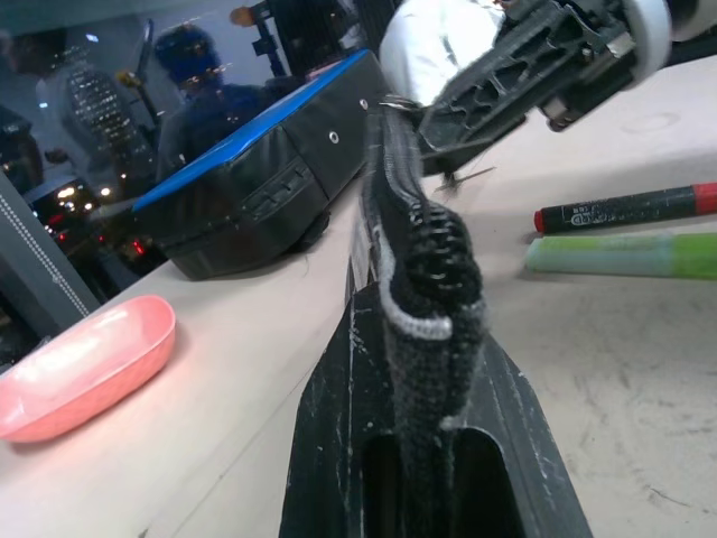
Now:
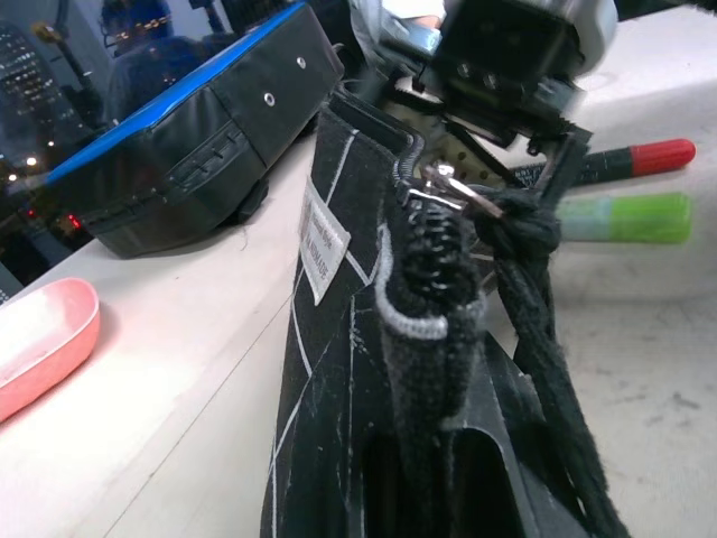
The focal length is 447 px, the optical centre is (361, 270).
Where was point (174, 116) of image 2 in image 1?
[250, 151]
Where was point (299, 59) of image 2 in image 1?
[362, 101]
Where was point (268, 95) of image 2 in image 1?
[333, 134]
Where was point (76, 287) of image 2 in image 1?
[154, 304]
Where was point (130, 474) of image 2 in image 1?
[203, 475]
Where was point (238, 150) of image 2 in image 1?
[304, 183]
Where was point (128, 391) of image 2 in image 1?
[199, 401]
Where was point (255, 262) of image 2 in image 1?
[317, 288]
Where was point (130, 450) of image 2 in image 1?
[202, 453]
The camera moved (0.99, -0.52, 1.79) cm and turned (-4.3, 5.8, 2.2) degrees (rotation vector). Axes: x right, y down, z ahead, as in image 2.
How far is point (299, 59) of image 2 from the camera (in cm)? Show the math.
Match in image 1: (362, 101)
Lens distortion: small
Without the rotation = (362, 101) rotated by (4.3, -5.8, -2.2) degrees = (308, 61)
Parallax in x = 308 − 299 = 9 px, too small to triangulate
Depth ≈ 53.3 cm
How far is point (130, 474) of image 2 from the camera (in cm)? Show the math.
Match in image 1: (203, 475)
Lens distortion: small
Without the rotation = (203, 475) rotated by (4.3, -5.8, -2.2) degrees = (164, 450)
Parallax in x = 164 − 130 = 34 px
Pixels from centre = 164 − 361 = -197 px
Depth = (focal length × move right − pixels from centre × move ahead) ÷ parallax = (447 × 0.99 − (-197) × 1.79) ÷ 34 = (442.53 − (-352.63)) ÷ 34 = 795.16 ÷ 34 = 23.4 cm
